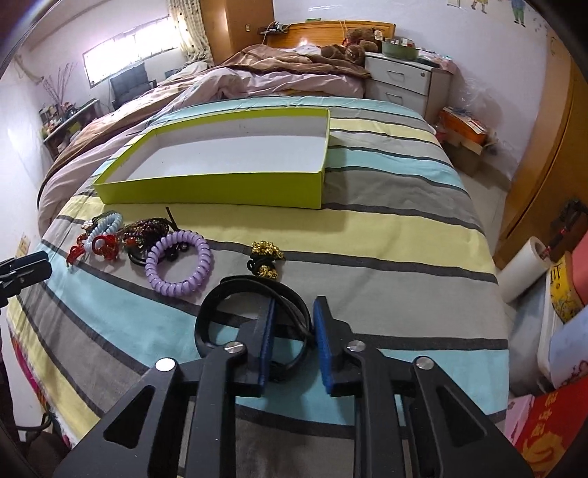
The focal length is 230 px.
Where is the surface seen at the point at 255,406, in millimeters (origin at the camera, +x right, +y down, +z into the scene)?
(-19, 81, 93)

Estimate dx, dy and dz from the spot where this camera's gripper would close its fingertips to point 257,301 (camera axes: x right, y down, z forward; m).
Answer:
(-0.022, -0.004, 0.003)

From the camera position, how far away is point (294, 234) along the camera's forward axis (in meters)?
0.163

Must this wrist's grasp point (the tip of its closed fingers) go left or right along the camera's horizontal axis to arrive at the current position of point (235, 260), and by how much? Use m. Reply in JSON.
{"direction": "left", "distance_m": 0.040}

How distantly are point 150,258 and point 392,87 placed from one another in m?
1.306

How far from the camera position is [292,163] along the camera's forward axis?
0.718ft

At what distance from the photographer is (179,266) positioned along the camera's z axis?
15.2 cm

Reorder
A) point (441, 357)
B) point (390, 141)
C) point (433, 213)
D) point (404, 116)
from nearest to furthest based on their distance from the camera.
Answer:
point (441, 357)
point (433, 213)
point (390, 141)
point (404, 116)

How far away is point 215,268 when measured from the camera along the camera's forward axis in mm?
149

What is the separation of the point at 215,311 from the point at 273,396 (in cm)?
6.1

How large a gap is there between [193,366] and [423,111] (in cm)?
129.9

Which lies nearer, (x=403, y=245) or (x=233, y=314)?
(x=233, y=314)

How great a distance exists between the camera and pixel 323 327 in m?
0.091

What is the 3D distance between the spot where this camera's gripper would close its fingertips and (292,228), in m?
0.062

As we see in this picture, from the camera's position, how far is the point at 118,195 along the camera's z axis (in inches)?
7.82

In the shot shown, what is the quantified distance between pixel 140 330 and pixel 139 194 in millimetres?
144

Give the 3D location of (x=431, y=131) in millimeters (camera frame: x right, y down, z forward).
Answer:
(226, -186, 279)

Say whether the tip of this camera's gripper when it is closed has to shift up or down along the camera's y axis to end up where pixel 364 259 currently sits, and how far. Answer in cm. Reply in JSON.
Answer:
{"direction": "up", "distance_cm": 2.8}

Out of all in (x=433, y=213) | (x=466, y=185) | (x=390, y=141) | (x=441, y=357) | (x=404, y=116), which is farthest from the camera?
(x=466, y=185)

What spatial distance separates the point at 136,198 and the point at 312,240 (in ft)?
0.631

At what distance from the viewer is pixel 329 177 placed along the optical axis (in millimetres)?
200

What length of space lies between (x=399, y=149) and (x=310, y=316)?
8.80 inches

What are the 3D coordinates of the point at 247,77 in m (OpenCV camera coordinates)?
(-0.192, -0.736, 0.764)

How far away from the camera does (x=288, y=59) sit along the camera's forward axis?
1023 millimetres

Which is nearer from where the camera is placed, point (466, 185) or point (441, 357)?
point (441, 357)

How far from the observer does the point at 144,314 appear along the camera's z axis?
0.418 ft

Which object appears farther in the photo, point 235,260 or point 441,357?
point 235,260
